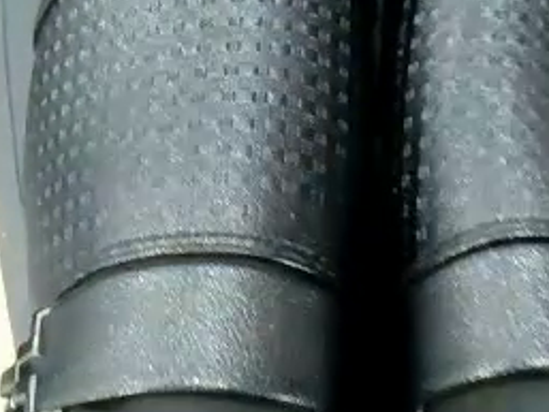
the spot at 398,159 to the spot at 218,329 depth separation (centimeters)	2.3
farther from lens, the spot at 485,342 or the spot at 163,173	spot at 163,173
the shoes at 370,159 distance from lens (centimeters)	14.9
